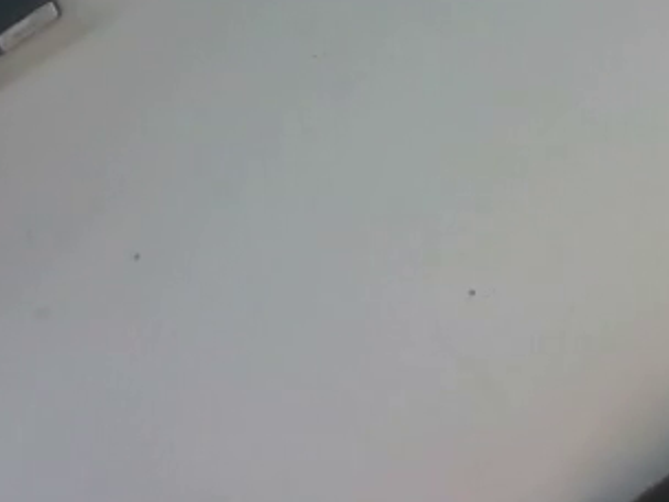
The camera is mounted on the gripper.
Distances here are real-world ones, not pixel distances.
The straight-line distance between the spot at pixel (476, 439) and the spot at pixel (89, 199) is 10.2 inches.
The distance between the camera and the spot at pixel (25, 265) comes out to 25.5 inches.
The spot at pixel (89, 199) appears at a camera distance of 26.3 inches.
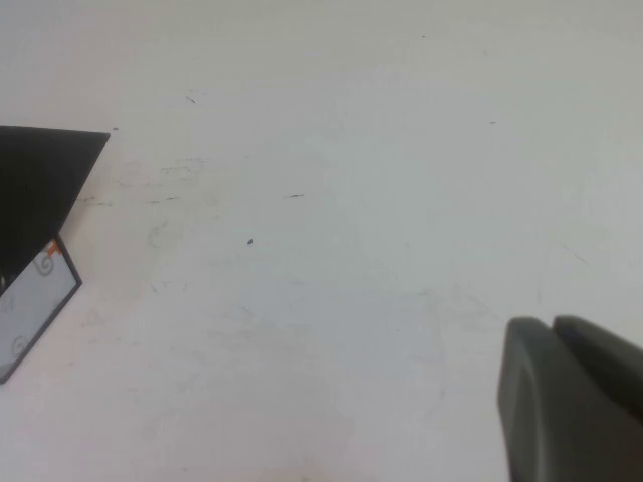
The straight-line distance between the case at (35, 216) and the spot at pixel (421, 369) is 7.9 inches.
The distance between the camera and the case at (35, 216) comes out to 11.9 inches.
The spot at pixel (30, 398) appears at a camera distance of 10.7 inches.
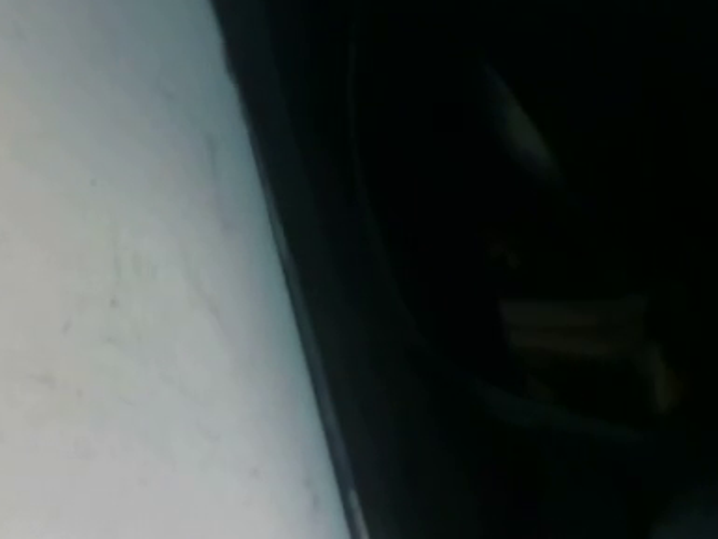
The straight-line distance between the spot at pixel (342, 386) and the case wall at (282, 170) is 1.1 inches.
The distance between the camera and the case wall at (282, 170) comes out to 5.4 inches.
The spot at pixel (129, 362) appears at a camera distance of 5.7 inches.
